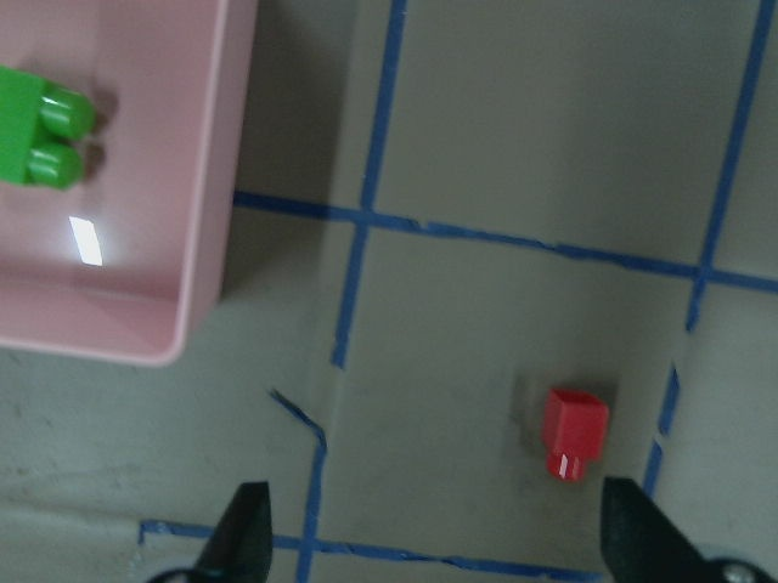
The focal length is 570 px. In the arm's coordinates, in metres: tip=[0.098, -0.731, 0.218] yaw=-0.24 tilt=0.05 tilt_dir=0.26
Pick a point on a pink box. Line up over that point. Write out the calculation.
Pink box: at (161, 67)
Spot straight below the gripper: (394, 348)
Offset right in the picture ≈ -0.141 m
Offset up in the picture ≈ 0.184 m
Picture right, in the arm's axes = (cos(yaw), sin(yaw)) = (cos(-0.24), sin(-0.24)) = (0.971, -0.238)
Picture up, in the arm's axes = (-sin(yaw), cos(yaw)) = (0.238, 0.971)
Move = offset right × picture right + offset up × picture up = -0.141 × (0.971, -0.238) + 0.184 × (0.238, 0.971) = (-0.093, 0.212) m
New position = tip + move = (0.098, -0.731) + (-0.093, 0.212) = (0.005, -0.519) m
Length of the move = √((-0.093)² + 0.212²) = 0.232 m
Lined up before the move (within 0.02 m)? 0.232 ≥ 0.02, so no
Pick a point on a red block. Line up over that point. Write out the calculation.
Red block: at (576, 415)
Spot straight below the gripper: (394, 348)
Offset right in the picture ≈ 0.115 m
Offset up in the picture ≈ -0.043 m
Picture right, in the arm's axes = (cos(yaw), sin(yaw)) = (cos(-0.24), sin(-0.24)) = (0.971, -0.238)
Picture up, in the arm's axes = (-sin(yaw), cos(yaw)) = (0.238, 0.971)
Move = offset right × picture right + offset up × picture up = 0.115 × (0.971, -0.238) + (-0.043) × (0.238, 0.971) = (0.101, -0.069) m
New position = tip + move = (0.098, -0.731) + (0.101, -0.069) = (0.199, -0.800) m
Length of the move = √(0.101² + (-0.069)²) = 0.122 m
Lined up before the move (within 0.02 m)? 0.122 ≥ 0.02, so no
